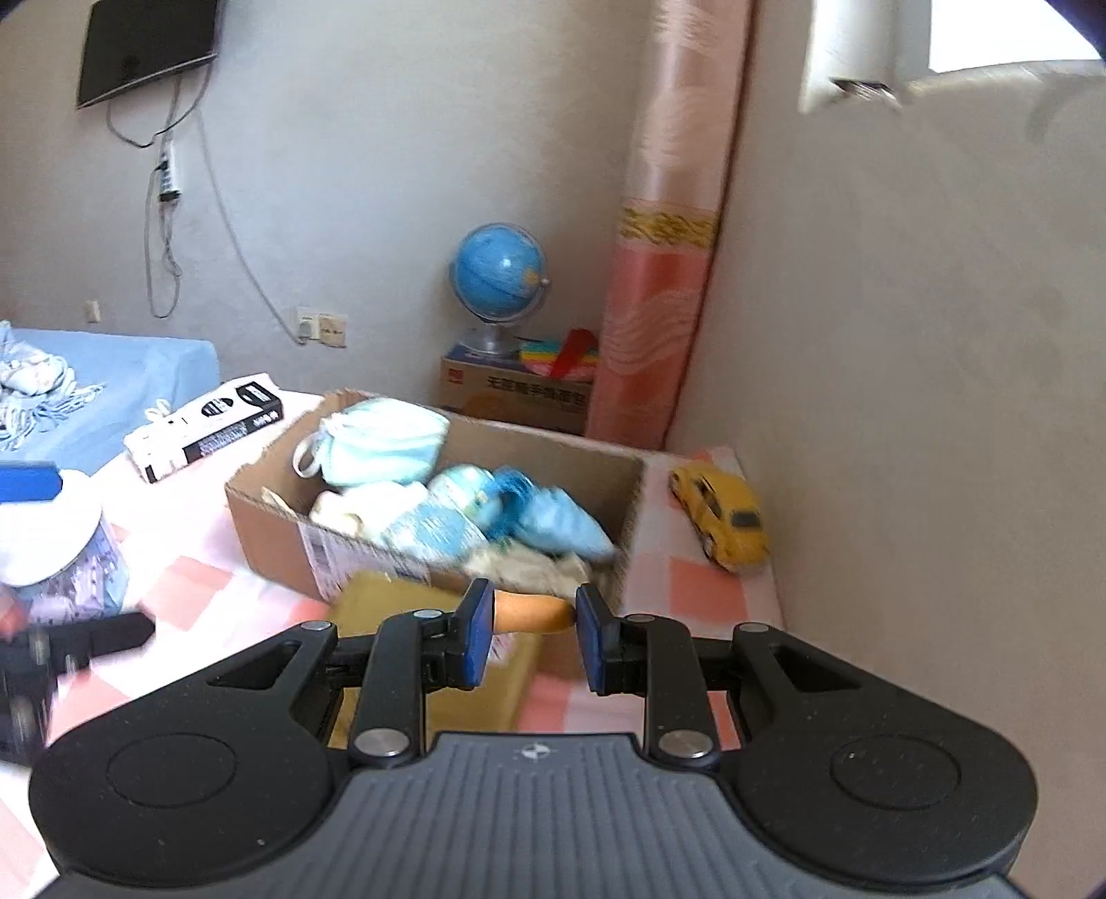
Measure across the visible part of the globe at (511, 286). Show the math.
Real span ≈ 19.7 cm
Endpoints: (457, 296), (548, 281)
Span in the image = √((548 - 457)² + (296 - 281)²) = 92 px
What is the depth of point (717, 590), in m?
0.337
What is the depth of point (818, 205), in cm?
35.0
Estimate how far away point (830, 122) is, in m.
0.310
